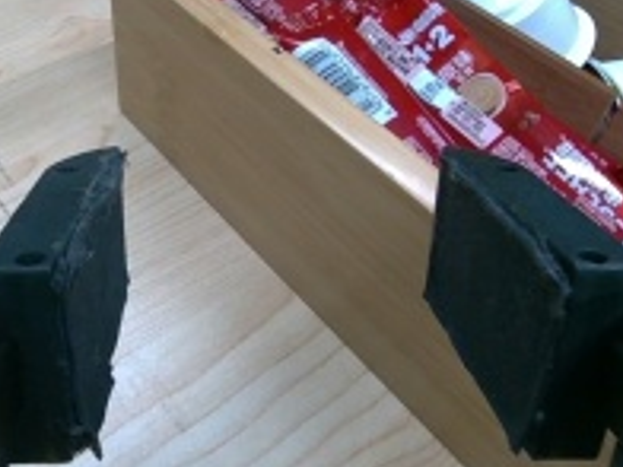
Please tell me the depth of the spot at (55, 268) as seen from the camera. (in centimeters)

8 cm.

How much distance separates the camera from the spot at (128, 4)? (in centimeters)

23 cm.

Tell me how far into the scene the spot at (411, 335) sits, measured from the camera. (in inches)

8 in.

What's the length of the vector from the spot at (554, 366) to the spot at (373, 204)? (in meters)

0.11 m.

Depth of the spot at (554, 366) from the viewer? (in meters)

0.08 m.

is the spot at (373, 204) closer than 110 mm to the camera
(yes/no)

No.

